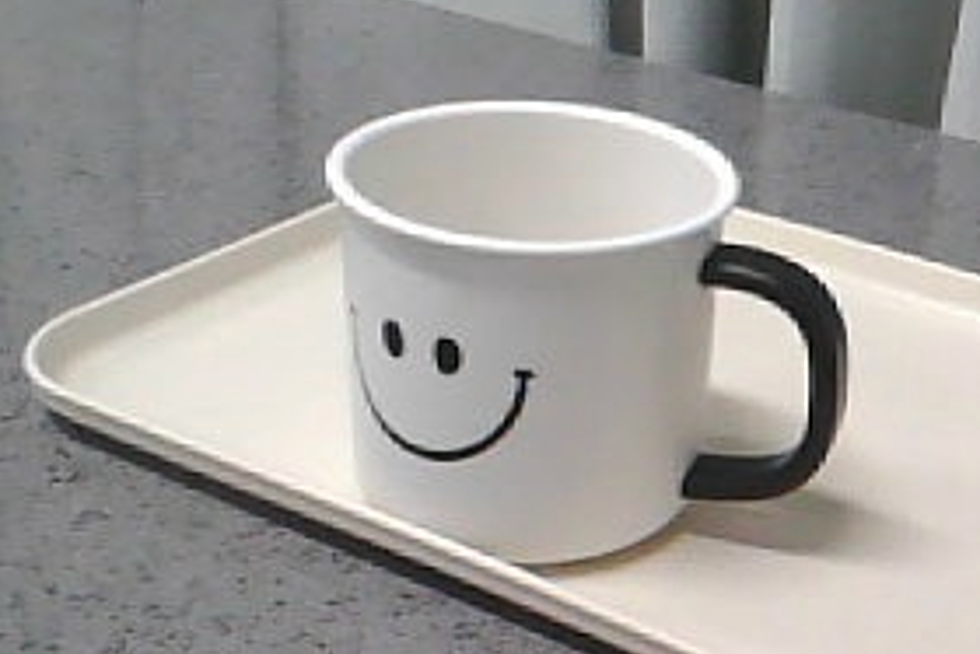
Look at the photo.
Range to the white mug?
36 centimetres
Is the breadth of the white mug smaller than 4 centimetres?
no
